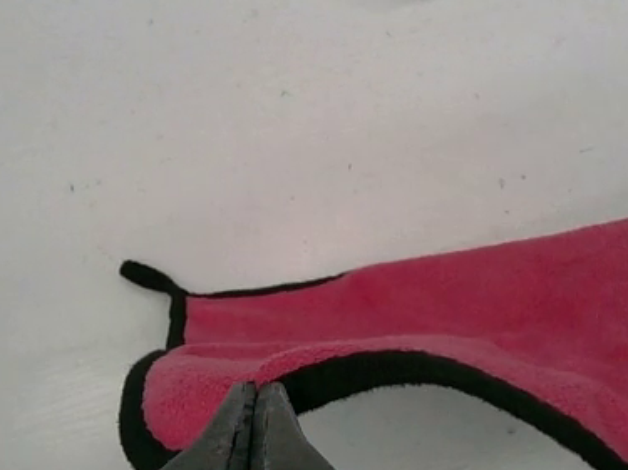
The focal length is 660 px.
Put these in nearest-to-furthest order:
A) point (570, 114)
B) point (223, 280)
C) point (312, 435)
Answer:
point (312, 435), point (223, 280), point (570, 114)

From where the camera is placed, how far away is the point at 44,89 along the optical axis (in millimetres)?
462

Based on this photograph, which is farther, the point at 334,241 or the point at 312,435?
the point at 334,241

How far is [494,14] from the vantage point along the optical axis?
0.480 meters

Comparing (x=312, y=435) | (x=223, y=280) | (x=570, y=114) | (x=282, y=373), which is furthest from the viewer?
(x=570, y=114)

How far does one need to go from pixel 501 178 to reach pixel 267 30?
195mm

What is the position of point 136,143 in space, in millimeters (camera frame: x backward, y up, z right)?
(-450, 63, -122)

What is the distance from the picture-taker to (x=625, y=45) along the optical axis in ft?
1.552

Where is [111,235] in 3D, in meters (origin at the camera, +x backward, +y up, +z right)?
(-0.431, 0.000, -0.135)

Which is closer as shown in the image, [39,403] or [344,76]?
[39,403]

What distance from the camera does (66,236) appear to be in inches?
16.93

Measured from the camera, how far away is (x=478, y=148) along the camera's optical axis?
450 millimetres

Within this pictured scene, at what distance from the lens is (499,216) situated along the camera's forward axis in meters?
0.435

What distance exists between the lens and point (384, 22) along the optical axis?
47.8 cm

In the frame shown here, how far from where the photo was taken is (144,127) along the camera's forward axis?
45.3cm

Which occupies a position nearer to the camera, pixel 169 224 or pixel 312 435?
pixel 312 435

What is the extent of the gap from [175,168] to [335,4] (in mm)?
167

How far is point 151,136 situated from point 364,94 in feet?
0.490

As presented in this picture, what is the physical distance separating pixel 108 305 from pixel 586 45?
0.375m

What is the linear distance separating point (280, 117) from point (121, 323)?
0.575 feet

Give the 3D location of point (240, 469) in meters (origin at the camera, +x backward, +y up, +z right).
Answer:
(-0.092, -0.034, -0.011)

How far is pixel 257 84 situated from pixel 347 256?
0.139 m

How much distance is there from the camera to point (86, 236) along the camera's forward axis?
43.0cm
